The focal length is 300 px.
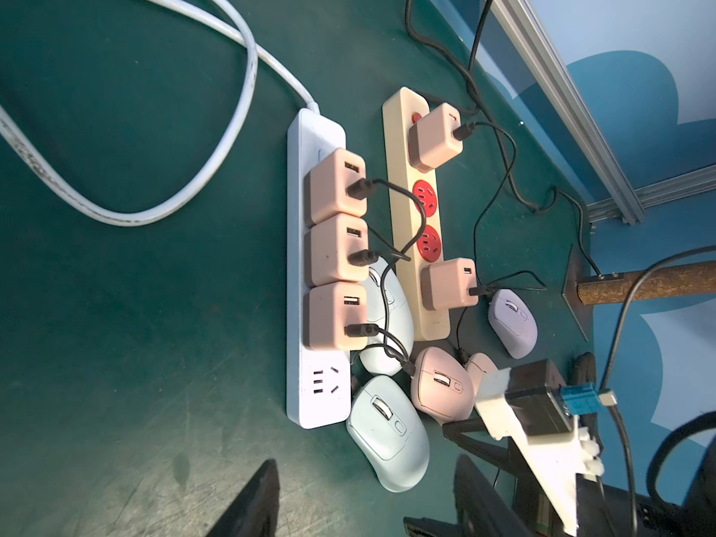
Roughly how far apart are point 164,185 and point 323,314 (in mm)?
130

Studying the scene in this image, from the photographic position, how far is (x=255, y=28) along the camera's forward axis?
0.262 metres

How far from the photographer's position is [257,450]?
0.675 ft

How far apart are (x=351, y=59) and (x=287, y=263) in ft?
0.715

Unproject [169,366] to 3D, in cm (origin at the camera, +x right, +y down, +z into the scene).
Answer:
(-11.7, 5.7, 18.6)

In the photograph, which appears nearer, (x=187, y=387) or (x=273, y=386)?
(x=187, y=387)

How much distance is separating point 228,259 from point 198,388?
82mm

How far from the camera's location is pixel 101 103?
0.627 feet

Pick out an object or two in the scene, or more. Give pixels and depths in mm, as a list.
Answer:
- blue mouse [387,432]: 235 mm
- pink chargers [335,316]: 179 mm
- pink mouse [442,386]: 273 mm

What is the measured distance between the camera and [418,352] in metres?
0.306

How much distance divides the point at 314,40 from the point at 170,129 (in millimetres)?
164

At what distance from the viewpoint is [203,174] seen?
0.674 feet

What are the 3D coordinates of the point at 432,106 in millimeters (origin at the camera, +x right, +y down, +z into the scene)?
(95, -190, 394)

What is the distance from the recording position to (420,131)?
0.294 m

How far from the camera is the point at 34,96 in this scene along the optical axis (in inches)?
6.88

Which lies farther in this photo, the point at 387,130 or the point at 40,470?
the point at 387,130

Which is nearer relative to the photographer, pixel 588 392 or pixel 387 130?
pixel 588 392

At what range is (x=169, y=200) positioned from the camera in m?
0.195
